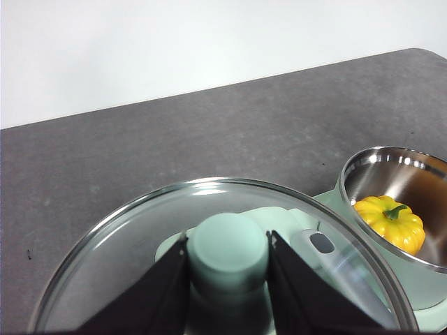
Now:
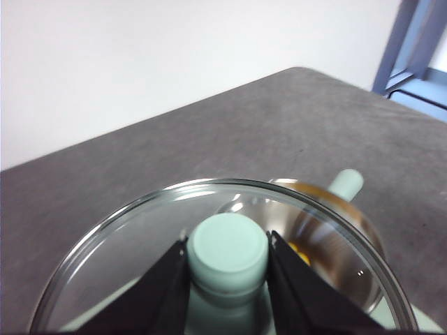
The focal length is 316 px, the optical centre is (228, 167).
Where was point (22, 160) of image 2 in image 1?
[160, 96]
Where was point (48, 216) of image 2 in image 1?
[181, 145]
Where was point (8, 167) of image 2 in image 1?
[148, 99]
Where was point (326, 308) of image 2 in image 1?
on the gripper
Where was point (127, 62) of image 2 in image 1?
[262, 20]
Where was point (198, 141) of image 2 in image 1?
[309, 106]
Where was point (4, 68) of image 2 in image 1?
[167, 12]
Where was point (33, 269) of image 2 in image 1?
[171, 183]
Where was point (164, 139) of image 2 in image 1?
[278, 98]
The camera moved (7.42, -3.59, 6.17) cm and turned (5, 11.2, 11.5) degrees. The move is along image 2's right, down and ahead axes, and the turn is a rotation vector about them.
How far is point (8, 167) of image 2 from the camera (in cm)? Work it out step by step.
Same point in image 1: (148, 99)
Lens distortion: small
Without the rotation = (148, 99) rotated by (-5, -11.2, -11.5) degrees = (70, 148)
Disparity in x = 70 - 8 = 62 px
Pixels from centre = 70 - 228 = -158 px
Depth = (focal length * move right - pixels from centre * move ahead) / disparity = (316 * 7.42 - (-158) * 6.17) / 62 = (2344.72 - (-974.86)) / 62 = 3319.58 / 62 = 53.5 cm
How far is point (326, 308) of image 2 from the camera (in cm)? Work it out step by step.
Same point in image 1: it moves with the camera, so can't triangulate
Depth: about 7.3 cm
